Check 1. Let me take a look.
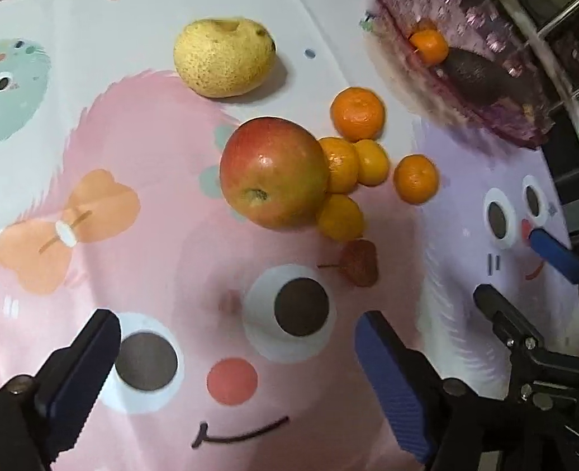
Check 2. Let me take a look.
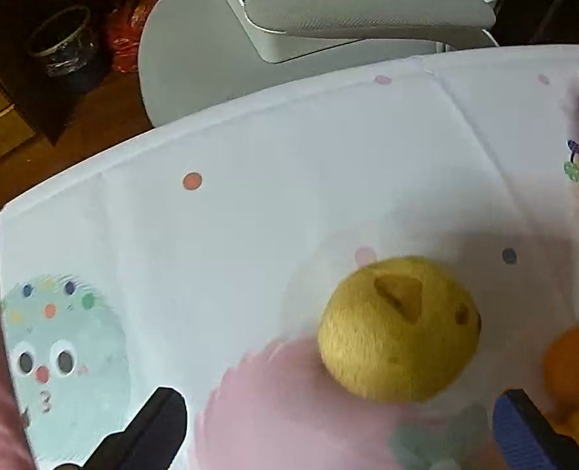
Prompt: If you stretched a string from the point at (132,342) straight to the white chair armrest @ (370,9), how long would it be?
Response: about 29.1 cm

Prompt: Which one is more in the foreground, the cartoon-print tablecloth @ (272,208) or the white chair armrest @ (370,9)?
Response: the cartoon-print tablecloth

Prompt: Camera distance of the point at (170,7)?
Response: about 62.3 cm

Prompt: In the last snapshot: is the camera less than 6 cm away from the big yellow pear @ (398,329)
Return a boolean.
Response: false

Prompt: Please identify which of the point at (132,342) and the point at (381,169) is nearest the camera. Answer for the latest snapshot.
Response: the point at (132,342)

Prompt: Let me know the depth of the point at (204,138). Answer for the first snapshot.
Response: about 24.2 cm

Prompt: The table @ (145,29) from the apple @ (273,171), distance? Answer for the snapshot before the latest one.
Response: about 19.2 cm

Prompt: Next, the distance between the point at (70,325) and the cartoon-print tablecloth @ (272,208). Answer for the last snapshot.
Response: about 14.5 cm

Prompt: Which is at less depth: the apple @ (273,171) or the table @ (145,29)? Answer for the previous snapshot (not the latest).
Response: the apple

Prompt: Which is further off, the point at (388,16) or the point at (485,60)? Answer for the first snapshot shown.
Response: the point at (485,60)

